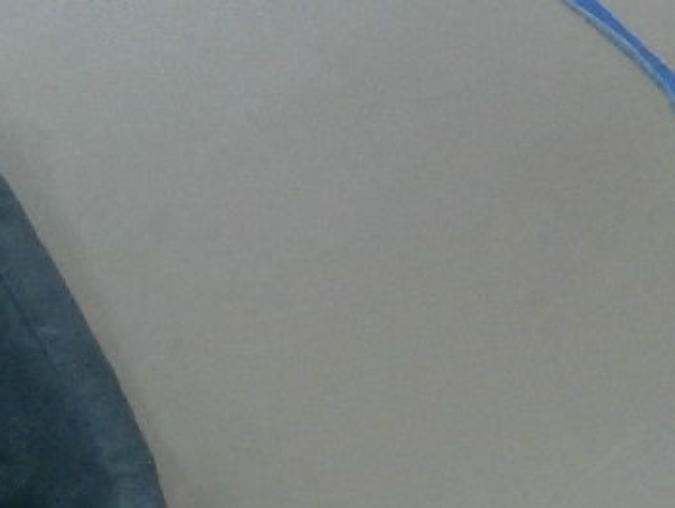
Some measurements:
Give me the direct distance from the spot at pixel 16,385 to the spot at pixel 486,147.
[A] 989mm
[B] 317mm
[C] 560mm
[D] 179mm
D
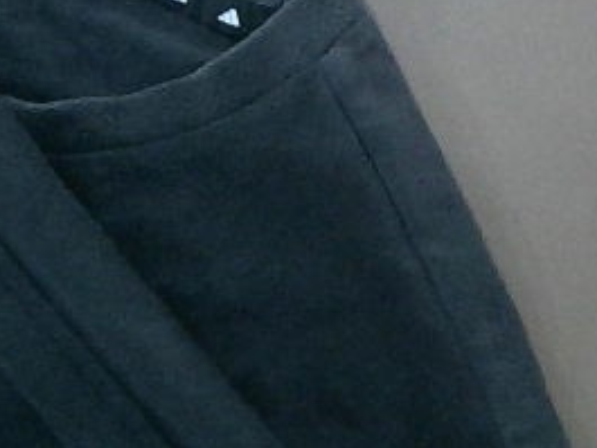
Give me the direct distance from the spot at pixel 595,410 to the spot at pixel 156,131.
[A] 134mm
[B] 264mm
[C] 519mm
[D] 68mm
A
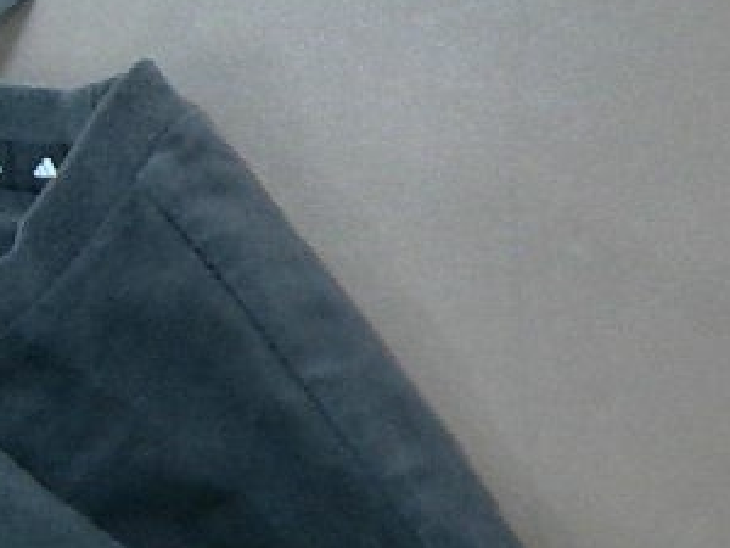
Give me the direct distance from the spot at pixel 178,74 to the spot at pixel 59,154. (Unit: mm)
32mm
